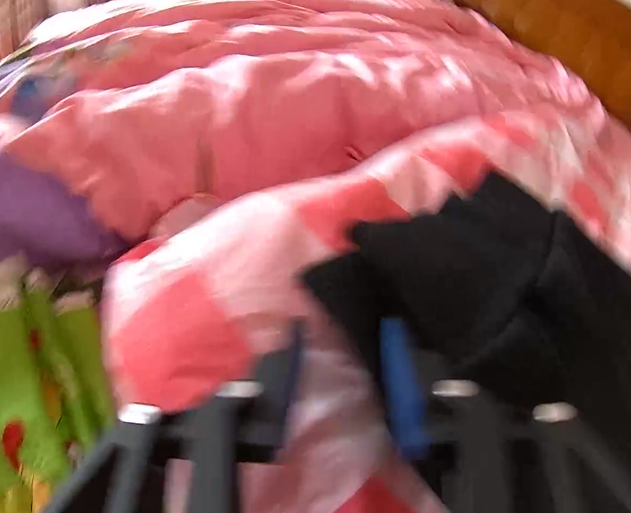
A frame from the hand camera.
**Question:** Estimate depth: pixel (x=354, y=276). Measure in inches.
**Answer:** 5.5 inches

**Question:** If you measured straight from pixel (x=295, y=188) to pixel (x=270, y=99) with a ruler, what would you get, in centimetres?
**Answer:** 15.6 centimetres

